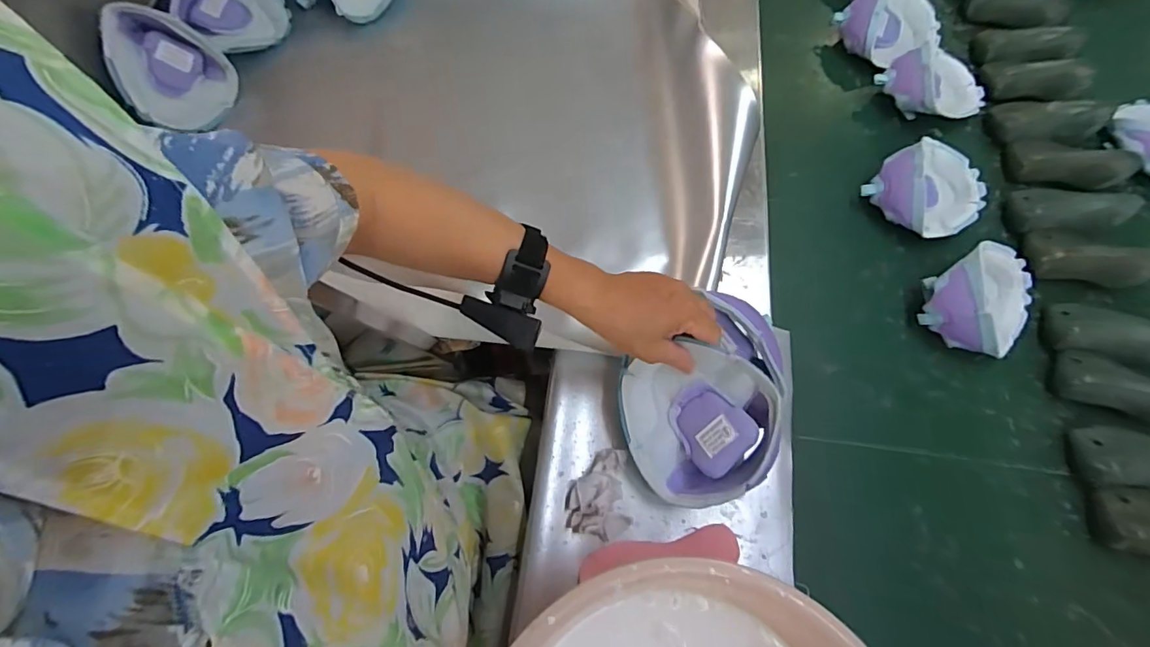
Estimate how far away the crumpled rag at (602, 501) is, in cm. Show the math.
Opposite edges: (602, 449), (602, 543)
True size ≈ 8.9 cm
Size in pixels = 543 - 449 = 94 px
Focal length ≈ 500 px
Distance from the camera = focal length × true size / size in pixels = 500 × 8.9 / 94 = 47.3 cm
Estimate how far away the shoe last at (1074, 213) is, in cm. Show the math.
Opposite edges: (1003, 211), (1143, 205)
True size ≈ 17.9 cm
Size in pixels = √((1143 - 1003)² + (211 - 205)²) = 140 px
Distance from the camera = focal length × true size / size in pixels = 500 × 17.9 / 140 = 63.9 cm
